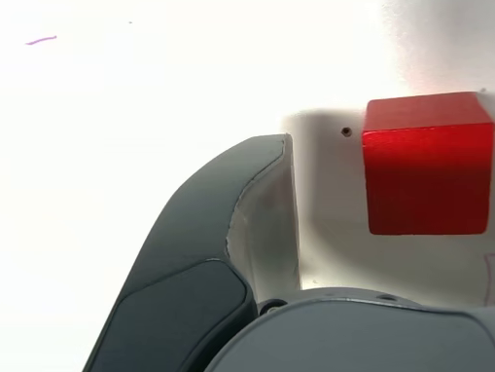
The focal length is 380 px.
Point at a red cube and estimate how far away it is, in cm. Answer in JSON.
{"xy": [426, 179], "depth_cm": 12.6}
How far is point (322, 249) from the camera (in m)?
0.196
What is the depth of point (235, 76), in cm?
16.8
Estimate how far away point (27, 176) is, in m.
0.226
